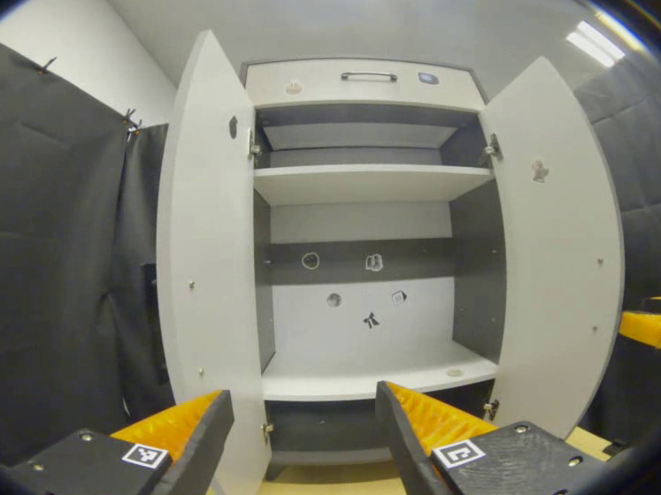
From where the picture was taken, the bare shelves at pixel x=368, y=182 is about 48 cm away.
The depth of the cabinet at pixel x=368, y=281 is 63 cm.
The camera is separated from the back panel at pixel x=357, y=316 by 63 cm.
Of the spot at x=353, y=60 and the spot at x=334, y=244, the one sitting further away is the spot at x=334, y=244.
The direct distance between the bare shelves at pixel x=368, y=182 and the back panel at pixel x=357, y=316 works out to 34 cm.
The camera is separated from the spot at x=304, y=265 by 62 cm.
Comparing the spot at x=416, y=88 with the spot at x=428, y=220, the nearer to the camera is the spot at x=416, y=88.
